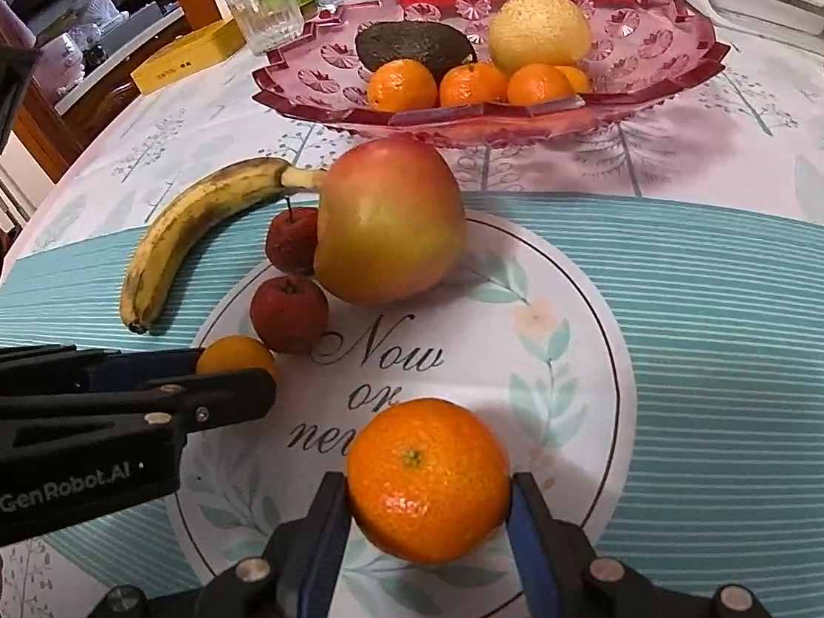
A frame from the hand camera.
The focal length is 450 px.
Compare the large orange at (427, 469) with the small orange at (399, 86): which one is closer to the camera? The large orange.
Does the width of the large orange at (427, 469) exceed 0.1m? Nope.
